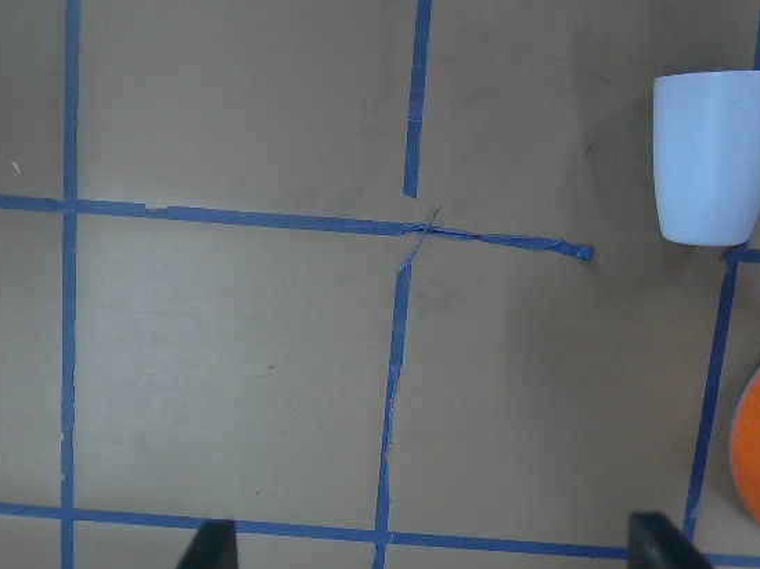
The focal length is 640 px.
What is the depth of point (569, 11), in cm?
44.2
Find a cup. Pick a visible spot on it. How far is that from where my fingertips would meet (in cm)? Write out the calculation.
Where the fingertips would meet: pixel (428, 531), depth ~ 16.0 cm
Cup: pixel (717, 118), depth ~ 39.0 cm
Forward = object depth - fingertip depth = 39.0 - 16.0 = 23.0 cm
Right of the fingertips ~ 19.3 cm
Down from the fingertips ~ -16.8 cm
Distance = sqrt(forward**2 + right**2 + down**2) = sqrt(23.0**2 + 19.3**2 + (-16.8)**2) = 34.4 cm
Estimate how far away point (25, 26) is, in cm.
44.5
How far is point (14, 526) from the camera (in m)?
0.50
